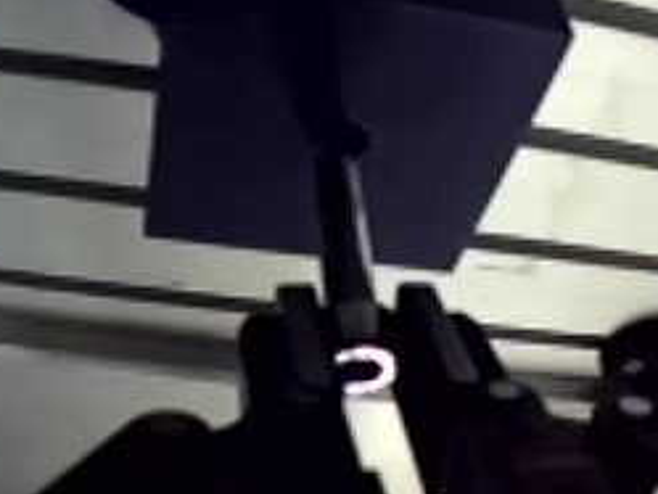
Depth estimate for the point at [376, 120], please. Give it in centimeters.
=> That's 20.4 cm.
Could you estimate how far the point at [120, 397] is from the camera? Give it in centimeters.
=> 38.6 cm.
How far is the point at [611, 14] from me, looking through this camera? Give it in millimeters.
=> Estimated at 276 mm.
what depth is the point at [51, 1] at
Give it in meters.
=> Maybe 0.257 m.
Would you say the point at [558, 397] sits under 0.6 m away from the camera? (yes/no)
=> Yes
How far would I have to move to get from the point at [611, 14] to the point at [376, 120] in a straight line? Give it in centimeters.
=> About 10.9 cm apart.
